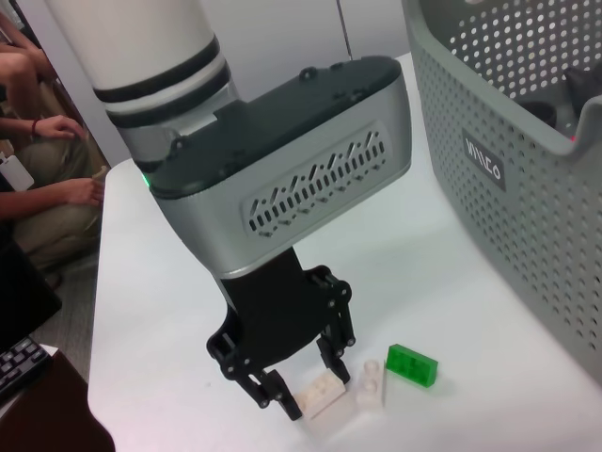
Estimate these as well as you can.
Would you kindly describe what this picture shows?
A robot gripper reaches down toward small toy bricks on a white table, with a grey perforated basket to the right and seated people in the background.

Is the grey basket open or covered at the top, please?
Open at the top

Need depth of the green block @ x=411, y=364 from the camera. Answer in cm. Roughly is fine.
37

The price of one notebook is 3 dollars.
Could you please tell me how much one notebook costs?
One notebook costs 3 dollars.

Find the distance between the point at x=109, y=135 and the camera. Answer in cm. Roughly is fine.
87

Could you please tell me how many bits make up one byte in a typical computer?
Eight bits

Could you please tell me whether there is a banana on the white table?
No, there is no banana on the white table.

